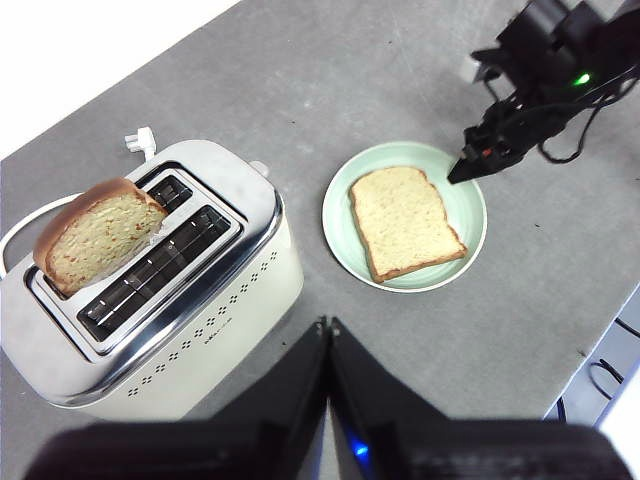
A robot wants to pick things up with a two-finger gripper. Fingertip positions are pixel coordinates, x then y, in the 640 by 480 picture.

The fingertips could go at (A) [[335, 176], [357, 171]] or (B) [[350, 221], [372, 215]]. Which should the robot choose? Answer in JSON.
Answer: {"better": "B", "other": "slips"}

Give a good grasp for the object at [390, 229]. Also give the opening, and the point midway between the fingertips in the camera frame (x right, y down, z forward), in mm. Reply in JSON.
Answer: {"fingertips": [[344, 208], [376, 212]], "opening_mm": 42, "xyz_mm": [44, -40, 600]}

